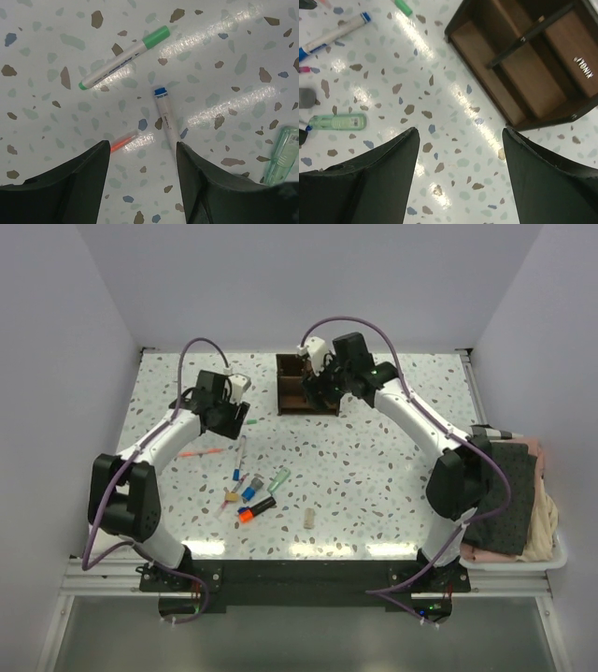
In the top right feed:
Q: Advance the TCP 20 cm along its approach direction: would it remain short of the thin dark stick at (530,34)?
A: No.
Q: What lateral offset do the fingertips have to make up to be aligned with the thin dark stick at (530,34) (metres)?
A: 0.074 right
